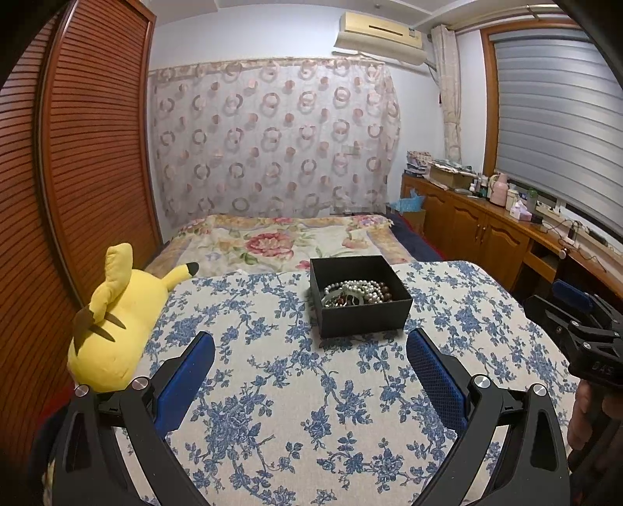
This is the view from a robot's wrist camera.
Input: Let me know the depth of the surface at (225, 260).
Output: Estimated at 41.6 in.
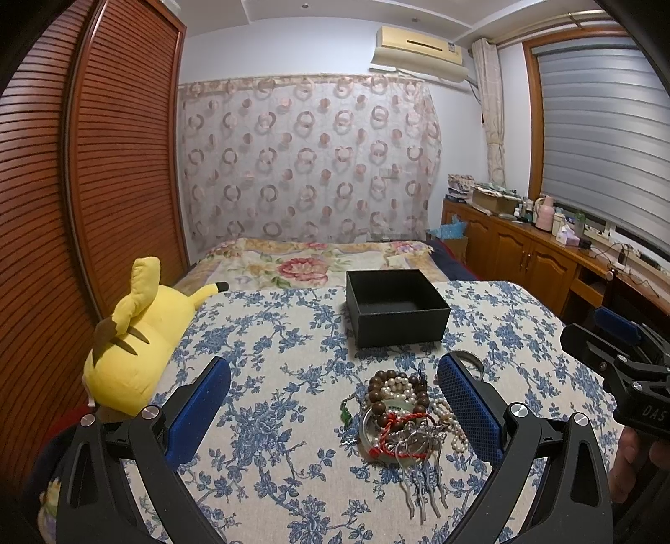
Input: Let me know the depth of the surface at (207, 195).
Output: Estimated at 76.8 in.
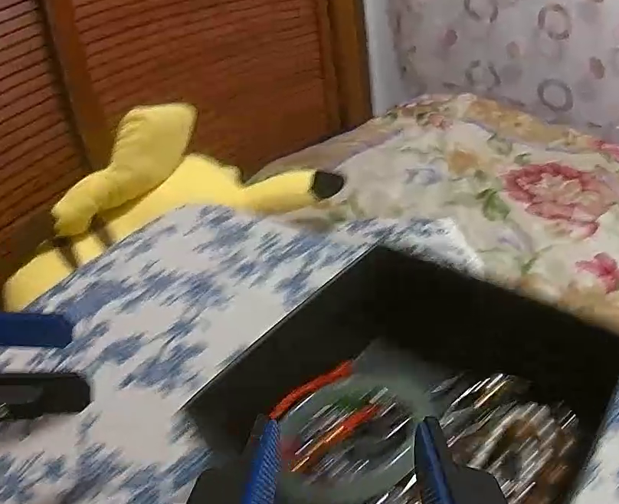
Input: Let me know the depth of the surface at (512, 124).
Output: Estimated at 46.9 in.
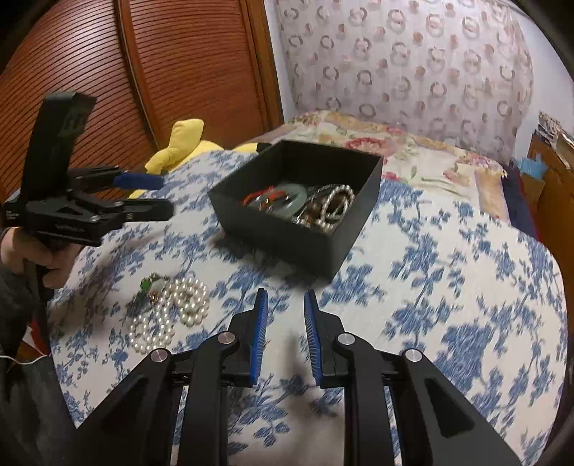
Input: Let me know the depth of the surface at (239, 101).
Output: Estimated at 40.0 in.
